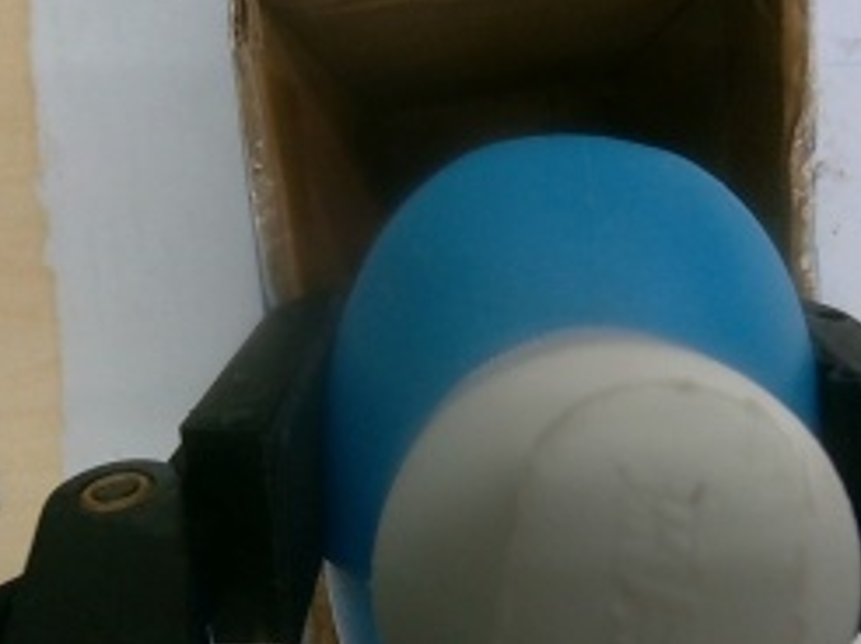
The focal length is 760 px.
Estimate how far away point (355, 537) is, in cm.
8.0
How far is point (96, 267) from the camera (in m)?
0.313
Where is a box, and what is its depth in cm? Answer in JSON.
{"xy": [474, 8], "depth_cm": 15.8}
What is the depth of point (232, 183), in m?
0.306
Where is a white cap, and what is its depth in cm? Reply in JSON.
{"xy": [617, 558], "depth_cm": 5.5}
